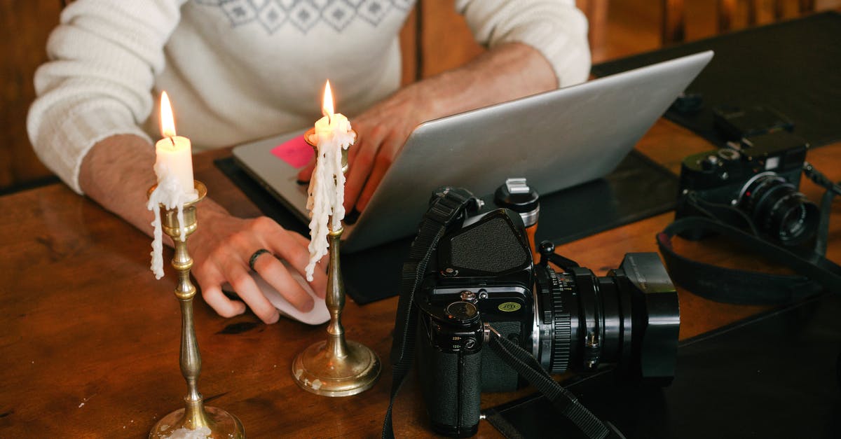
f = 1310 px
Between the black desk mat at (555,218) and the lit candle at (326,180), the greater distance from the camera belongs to the black desk mat.
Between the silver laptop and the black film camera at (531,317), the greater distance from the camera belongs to the silver laptop.
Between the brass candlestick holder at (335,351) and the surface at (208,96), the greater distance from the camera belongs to the surface at (208,96).
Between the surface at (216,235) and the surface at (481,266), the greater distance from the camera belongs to the surface at (216,235).
